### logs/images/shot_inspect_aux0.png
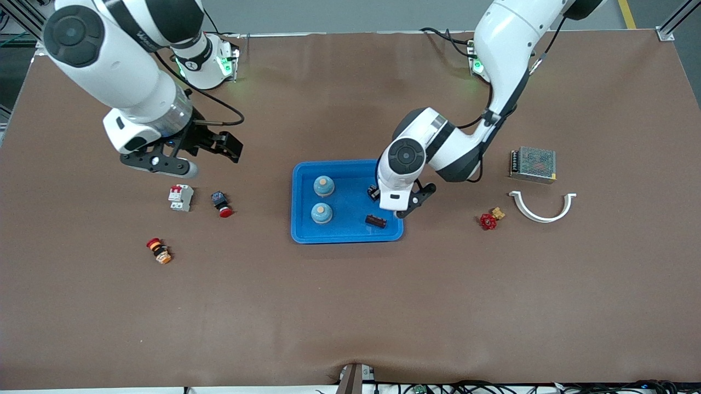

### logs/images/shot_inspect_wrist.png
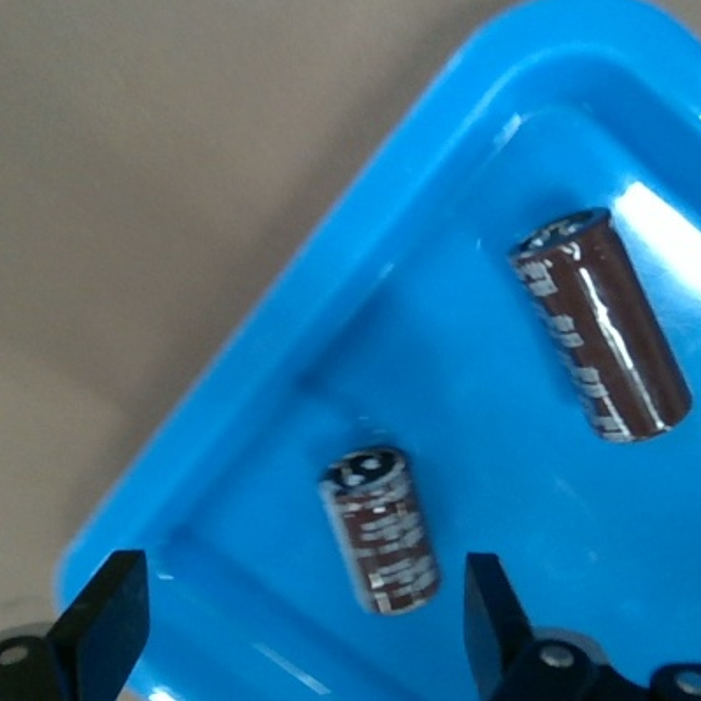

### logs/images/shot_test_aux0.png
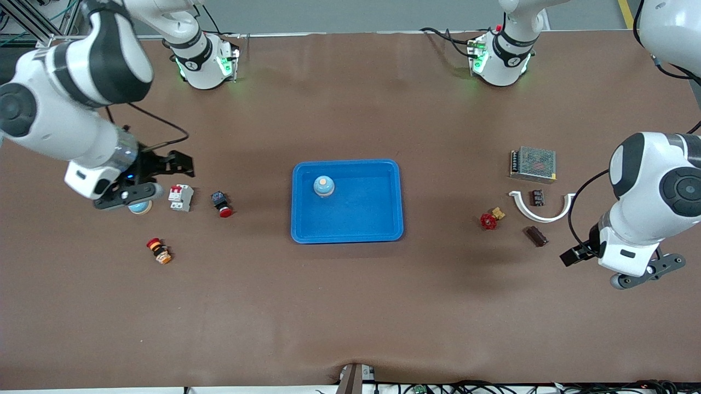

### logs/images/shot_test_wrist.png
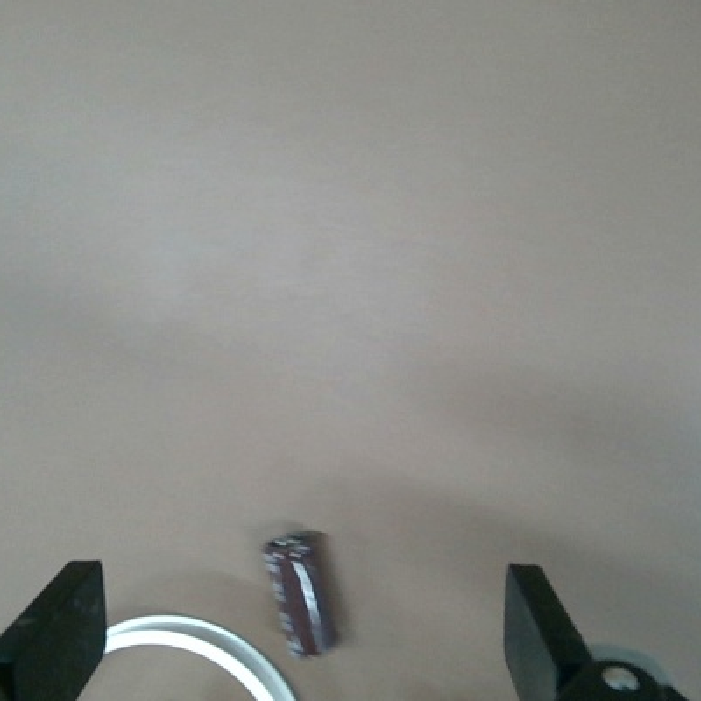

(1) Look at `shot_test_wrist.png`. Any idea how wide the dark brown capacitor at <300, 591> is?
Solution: 3 cm
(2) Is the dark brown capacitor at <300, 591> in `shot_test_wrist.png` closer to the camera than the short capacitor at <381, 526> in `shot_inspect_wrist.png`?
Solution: nope
